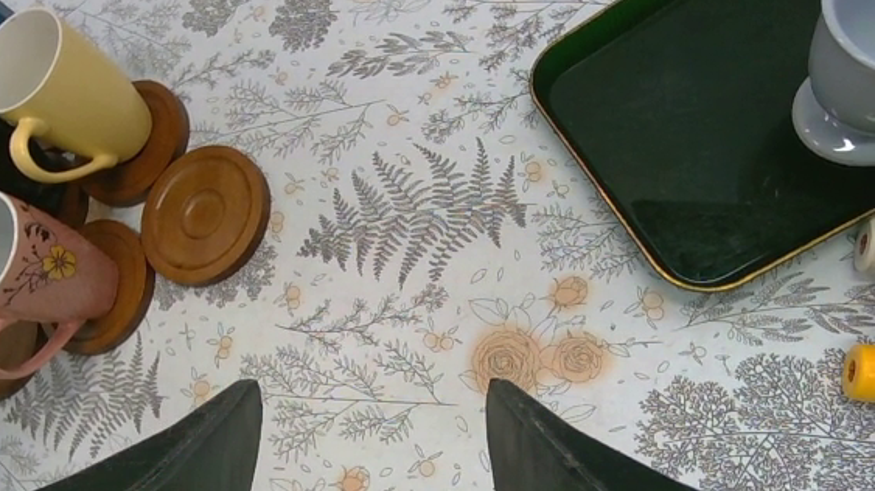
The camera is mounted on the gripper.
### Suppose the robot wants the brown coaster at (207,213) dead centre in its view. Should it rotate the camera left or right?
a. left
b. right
a

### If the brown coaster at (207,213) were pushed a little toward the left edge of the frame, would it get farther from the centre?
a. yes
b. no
a

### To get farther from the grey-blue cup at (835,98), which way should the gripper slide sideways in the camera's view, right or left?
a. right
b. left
b

